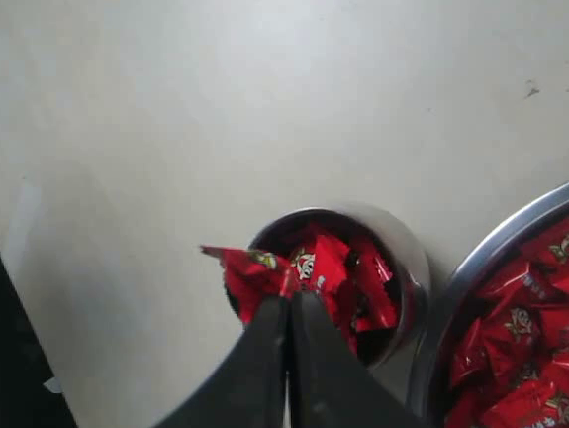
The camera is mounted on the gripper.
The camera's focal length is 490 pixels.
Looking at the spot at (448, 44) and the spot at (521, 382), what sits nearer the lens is the spot at (521, 382).
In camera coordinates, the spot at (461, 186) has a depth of 0.24 meters.
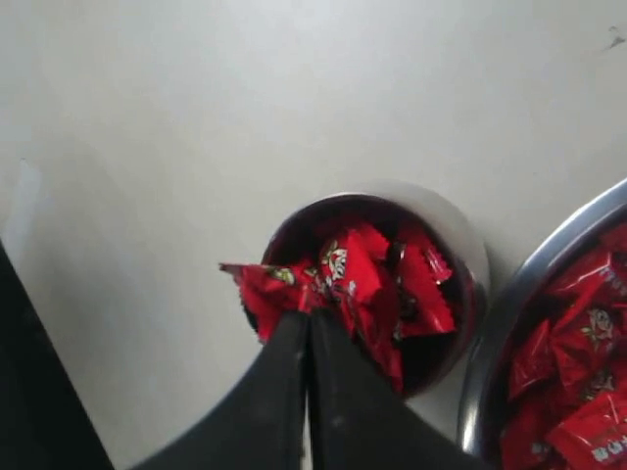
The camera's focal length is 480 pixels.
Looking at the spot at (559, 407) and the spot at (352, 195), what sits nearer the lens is the spot at (352, 195).
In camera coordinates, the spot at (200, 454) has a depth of 0.06 meters.
